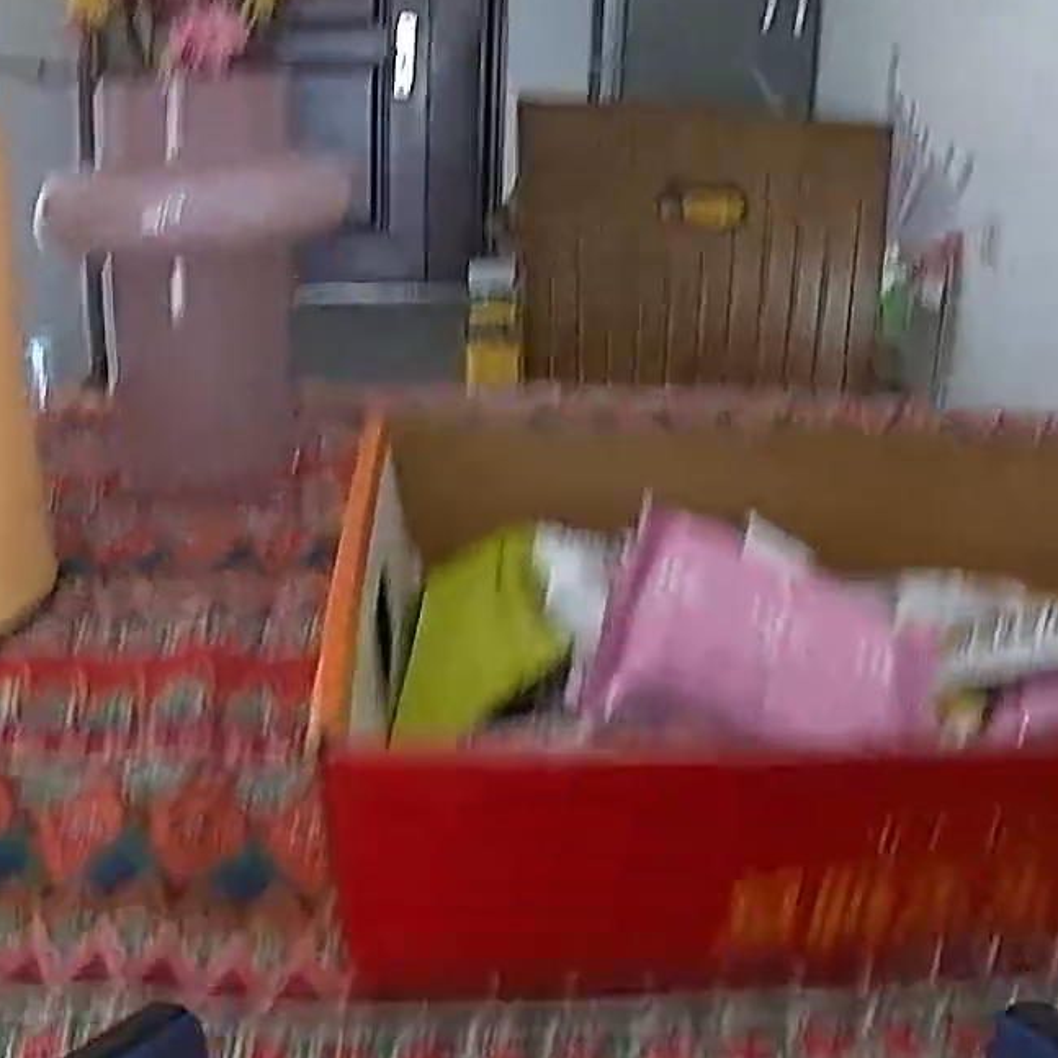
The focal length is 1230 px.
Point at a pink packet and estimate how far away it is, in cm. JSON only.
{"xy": [736, 638], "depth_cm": 28.9}
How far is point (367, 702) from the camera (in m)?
0.29
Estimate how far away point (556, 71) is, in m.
4.16
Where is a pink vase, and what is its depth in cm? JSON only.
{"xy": [200, 203], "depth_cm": 46.9}
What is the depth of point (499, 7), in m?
4.13
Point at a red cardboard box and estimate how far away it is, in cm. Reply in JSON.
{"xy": [491, 867], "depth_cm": 25.8}
